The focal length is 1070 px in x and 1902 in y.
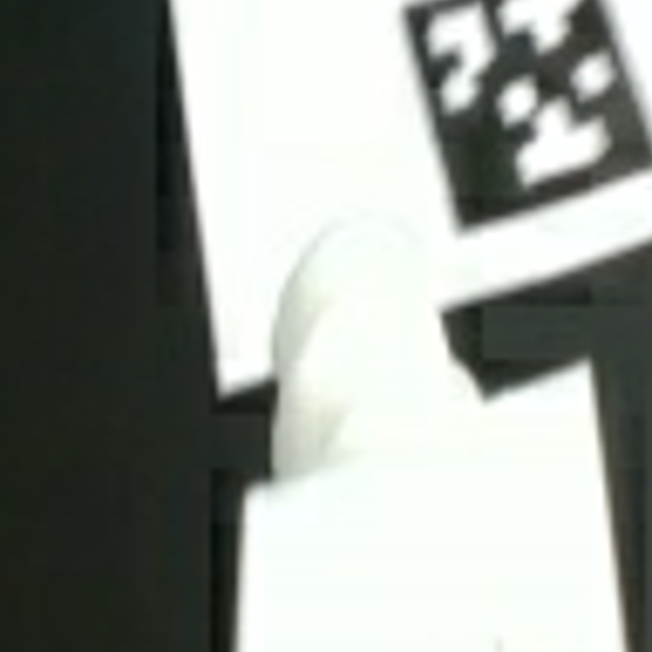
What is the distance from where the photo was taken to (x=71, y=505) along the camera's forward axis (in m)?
0.20

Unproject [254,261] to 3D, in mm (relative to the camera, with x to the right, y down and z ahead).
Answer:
(-15, -8, 228)

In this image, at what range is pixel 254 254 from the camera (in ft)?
0.75

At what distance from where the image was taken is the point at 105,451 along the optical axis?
8.26 inches

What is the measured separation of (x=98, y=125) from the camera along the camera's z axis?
0.820 feet

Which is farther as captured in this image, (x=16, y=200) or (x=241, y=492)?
(x=16, y=200)

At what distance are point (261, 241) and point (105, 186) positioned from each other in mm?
37

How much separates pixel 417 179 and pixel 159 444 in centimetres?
6.6

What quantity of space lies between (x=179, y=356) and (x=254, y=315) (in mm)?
16

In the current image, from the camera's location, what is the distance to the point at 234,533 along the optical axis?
19.9 cm

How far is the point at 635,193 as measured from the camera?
22.9 centimetres

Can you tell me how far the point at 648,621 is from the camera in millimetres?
184

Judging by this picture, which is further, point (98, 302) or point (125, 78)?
point (125, 78)

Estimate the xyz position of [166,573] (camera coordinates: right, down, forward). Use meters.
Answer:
(-0.029, 0.026, 0.196)

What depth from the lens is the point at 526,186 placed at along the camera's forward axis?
0.23 m

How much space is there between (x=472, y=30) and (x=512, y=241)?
0.138ft

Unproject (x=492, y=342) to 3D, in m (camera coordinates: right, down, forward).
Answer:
(0.033, 0.002, 0.213)

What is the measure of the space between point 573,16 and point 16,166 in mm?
130

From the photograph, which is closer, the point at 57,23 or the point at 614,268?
the point at 614,268

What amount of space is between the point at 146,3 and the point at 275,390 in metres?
0.08

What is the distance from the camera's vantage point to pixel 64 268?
0.759 ft
